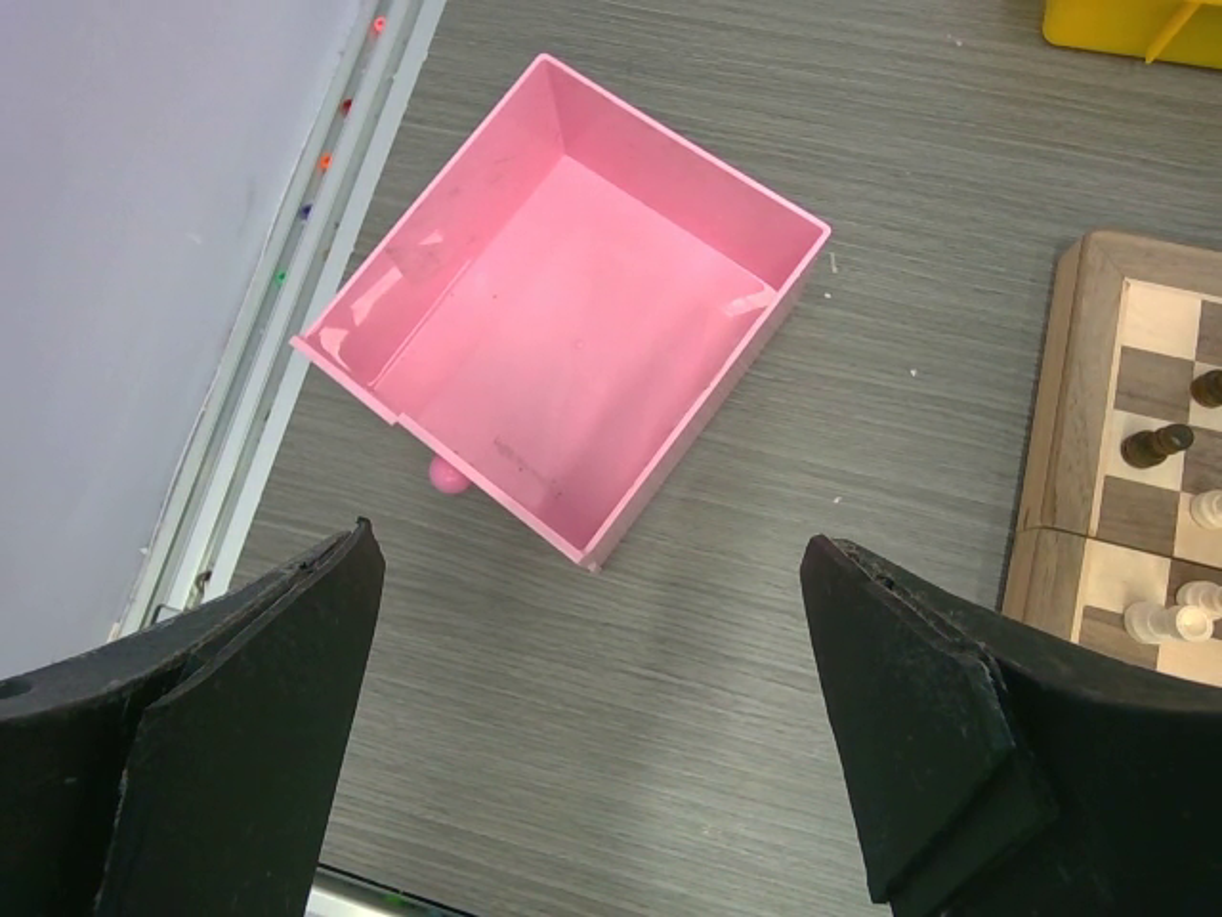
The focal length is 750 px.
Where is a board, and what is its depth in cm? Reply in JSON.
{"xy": [1110, 539], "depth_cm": 30.6}
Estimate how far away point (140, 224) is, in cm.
35.6
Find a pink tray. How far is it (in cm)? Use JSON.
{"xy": [575, 295], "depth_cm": 37.1}
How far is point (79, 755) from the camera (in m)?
0.062
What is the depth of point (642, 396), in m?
0.358
